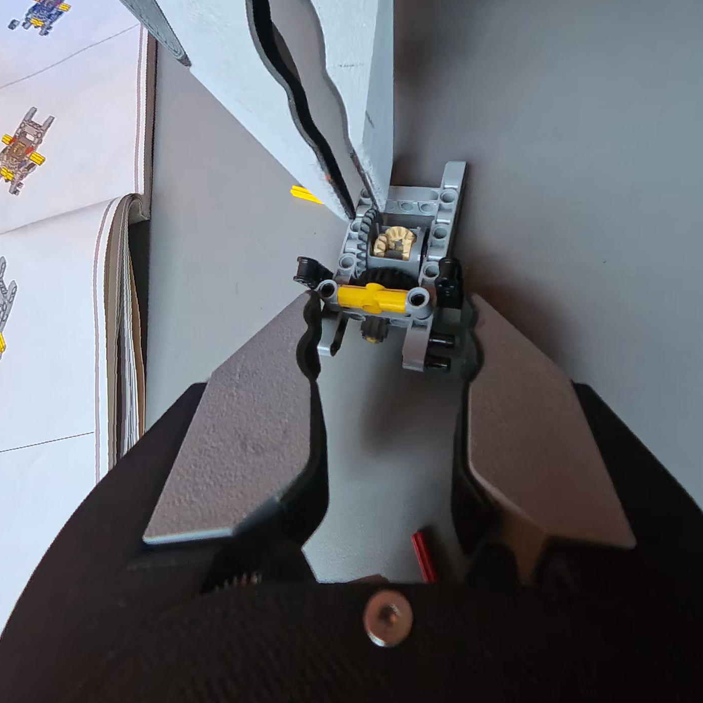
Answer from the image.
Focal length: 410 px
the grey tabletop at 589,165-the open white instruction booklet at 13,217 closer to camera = the grey tabletop
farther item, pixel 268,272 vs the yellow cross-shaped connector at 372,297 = pixel 268,272
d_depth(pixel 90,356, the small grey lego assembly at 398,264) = 4.8 cm
